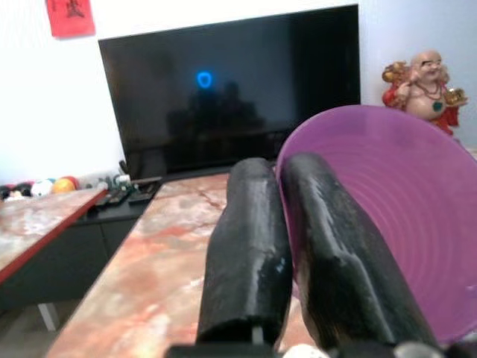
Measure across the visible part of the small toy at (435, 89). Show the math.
Real span ~ 34.9 cm
Edge pixels: (386, 67), (466, 103)
Span in pixels = sqrt((466 - 386)**2 + (103 - 67)**2) = 88 px
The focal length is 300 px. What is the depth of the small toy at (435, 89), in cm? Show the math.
Depth = focal length * real span / span in pixels = 300 * 34.9 / 88 = 119.0 cm
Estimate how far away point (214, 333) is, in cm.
5.6
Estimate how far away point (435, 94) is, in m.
1.244
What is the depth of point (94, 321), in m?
0.354
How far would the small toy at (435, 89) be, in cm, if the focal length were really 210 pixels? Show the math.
Depth = focal length * real span / span in pixels = 210 * 34.9 / 88 = 83.3 cm
